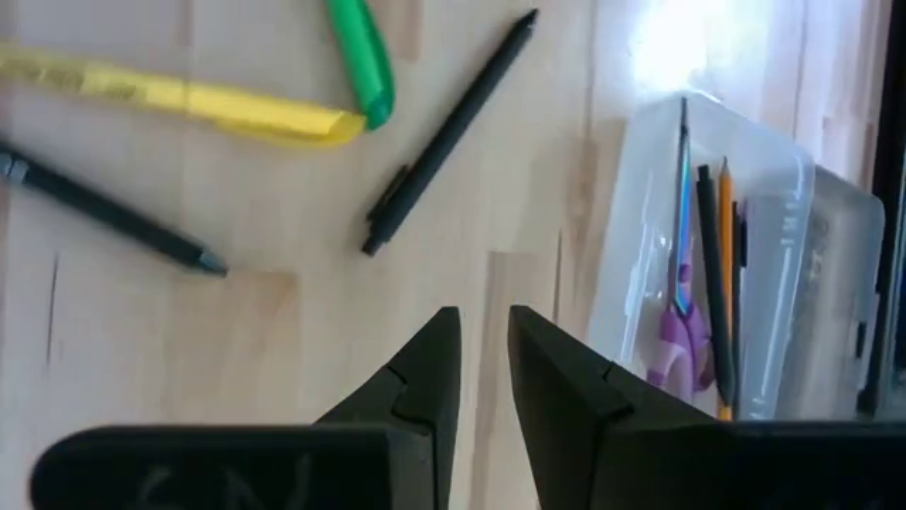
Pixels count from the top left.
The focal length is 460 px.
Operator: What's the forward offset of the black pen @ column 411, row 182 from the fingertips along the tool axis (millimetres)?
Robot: 100 millimetres
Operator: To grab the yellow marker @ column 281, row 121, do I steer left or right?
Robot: Left
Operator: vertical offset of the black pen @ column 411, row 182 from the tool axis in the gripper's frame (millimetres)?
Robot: Up: 15 millimetres
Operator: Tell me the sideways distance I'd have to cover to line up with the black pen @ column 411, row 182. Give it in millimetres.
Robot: Left: 28 millimetres
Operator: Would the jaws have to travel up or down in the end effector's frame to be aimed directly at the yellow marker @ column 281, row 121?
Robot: Up
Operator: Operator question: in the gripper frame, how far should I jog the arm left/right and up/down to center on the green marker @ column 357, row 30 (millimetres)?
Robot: Left: 47 millimetres; up: 74 millimetres
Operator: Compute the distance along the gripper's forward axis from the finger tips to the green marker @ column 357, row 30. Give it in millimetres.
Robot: 101 millimetres
